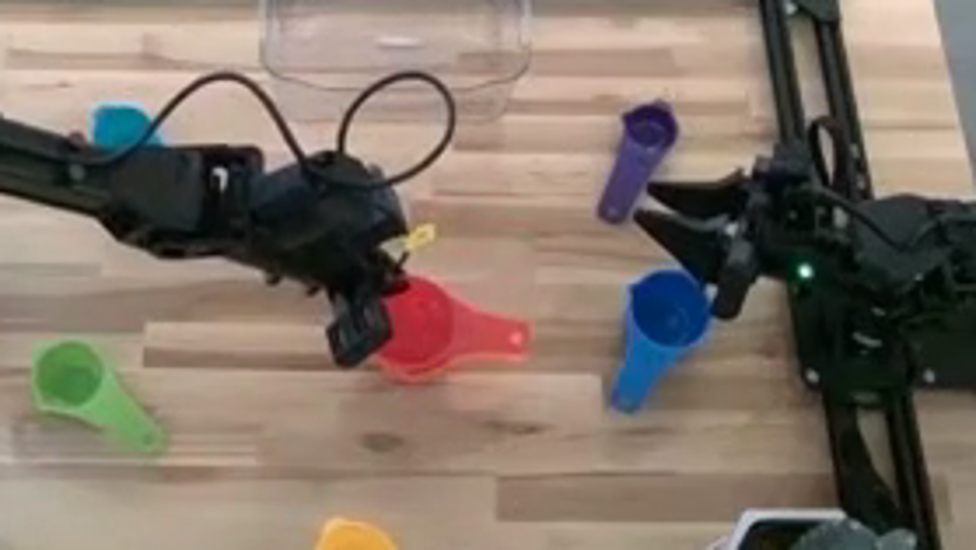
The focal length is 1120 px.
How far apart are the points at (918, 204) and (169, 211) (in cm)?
52.5
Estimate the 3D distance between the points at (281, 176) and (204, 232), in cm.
6.7
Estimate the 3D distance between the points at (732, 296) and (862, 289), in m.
0.11
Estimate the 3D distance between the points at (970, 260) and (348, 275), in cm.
47.0
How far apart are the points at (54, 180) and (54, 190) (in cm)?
0.8
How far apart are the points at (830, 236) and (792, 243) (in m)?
0.03
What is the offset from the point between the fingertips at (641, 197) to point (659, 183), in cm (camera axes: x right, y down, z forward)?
1.8, -1.1, 1.2
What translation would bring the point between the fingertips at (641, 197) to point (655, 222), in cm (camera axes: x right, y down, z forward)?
0.3, 1.9, -3.0
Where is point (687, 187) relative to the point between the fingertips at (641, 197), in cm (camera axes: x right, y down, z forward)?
3.9, -0.9, 0.5
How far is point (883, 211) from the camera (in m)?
0.78
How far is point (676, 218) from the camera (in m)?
0.88
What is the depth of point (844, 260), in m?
0.85
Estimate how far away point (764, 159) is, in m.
0.94
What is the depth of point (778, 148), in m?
0.86
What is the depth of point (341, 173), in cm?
80.5
